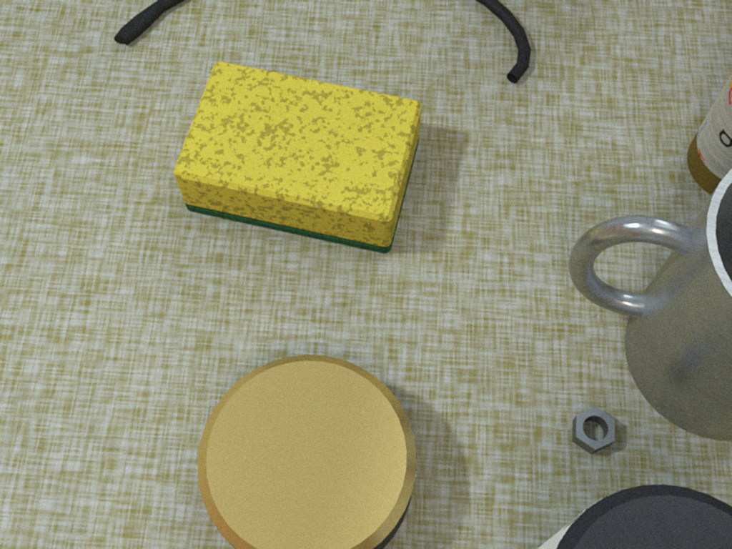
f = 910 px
Input: Say the depth of the spot at (576, 232). In mm, please. Roughly is fine.
Output: 428
Input: Say the depth of the can at (307, 458). In mm, please. Roughly is fine.
Output: 349
Input: Say the depth of the mug at (675, 312). In mm, please. Roughly is fine.
Output: 340
Input: Say the depth of the sponge at (299, 156). In mm, please. Roughly is fine.
Output: 405
Input: Say the depth of the spot at (221, 521). In mm, please. Roughly is fine.
Output: 341
Input: Say the depth of the nut at (600, 420). In mm, please. Roughly is fine.
Output: 386
Input: What's farther from the viewpoint: the spot at (598, 406) or the spot at (361, 20)?
Output: spot at (361, 20)
